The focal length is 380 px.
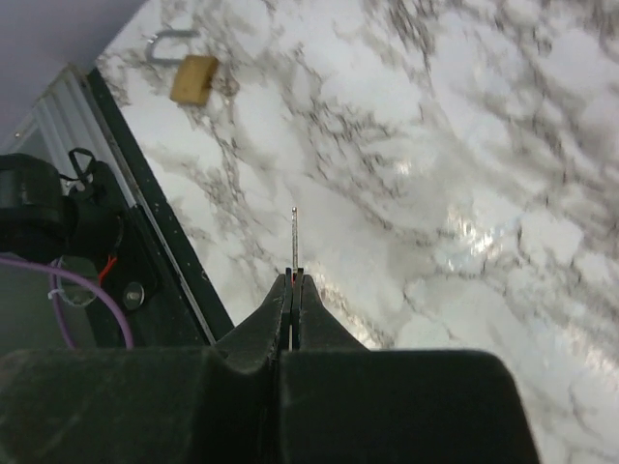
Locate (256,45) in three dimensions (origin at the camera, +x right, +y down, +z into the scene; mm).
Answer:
(-60, -205, 412)

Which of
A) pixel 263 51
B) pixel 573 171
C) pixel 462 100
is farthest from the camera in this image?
pixel 263 51

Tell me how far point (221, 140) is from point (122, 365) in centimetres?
40.0

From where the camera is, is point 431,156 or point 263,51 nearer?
point 431,156

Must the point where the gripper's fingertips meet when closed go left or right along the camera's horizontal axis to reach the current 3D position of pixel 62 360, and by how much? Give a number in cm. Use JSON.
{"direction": "left", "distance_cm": 1.7}

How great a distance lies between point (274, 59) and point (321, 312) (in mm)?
362

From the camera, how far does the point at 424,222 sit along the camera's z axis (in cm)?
30.6

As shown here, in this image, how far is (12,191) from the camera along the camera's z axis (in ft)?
1.04

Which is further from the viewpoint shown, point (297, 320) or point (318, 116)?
point (318, 116)

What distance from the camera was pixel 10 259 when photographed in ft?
1.13

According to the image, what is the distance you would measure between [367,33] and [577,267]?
0.27 m

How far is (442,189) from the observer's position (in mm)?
305

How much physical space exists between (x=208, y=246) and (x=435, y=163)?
0.23 m

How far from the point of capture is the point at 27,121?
0.57 m

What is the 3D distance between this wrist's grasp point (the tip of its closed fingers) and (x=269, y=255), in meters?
0.21

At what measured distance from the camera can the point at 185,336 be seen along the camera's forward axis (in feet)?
1.25

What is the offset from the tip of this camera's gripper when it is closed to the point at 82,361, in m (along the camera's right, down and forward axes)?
(-0.015, -0.008, -0.115)

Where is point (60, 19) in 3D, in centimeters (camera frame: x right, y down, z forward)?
(-33.4, -28.5, 49.9)

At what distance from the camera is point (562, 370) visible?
0.25m

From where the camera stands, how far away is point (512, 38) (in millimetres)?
303

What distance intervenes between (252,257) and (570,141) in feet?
0.91

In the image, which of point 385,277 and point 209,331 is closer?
point 385,277

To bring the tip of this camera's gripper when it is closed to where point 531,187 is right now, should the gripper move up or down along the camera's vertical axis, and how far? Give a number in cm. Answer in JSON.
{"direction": "up", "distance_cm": 5.5}

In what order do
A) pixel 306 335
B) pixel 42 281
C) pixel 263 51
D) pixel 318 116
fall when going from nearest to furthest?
pixel 306 335 < pixel 318 116 < pixel 263 51 < pixel 42 281

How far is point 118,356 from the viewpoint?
0.03m

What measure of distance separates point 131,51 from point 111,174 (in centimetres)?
17.2

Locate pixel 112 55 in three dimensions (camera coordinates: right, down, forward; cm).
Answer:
(-27.3, -24.5, 51.5)
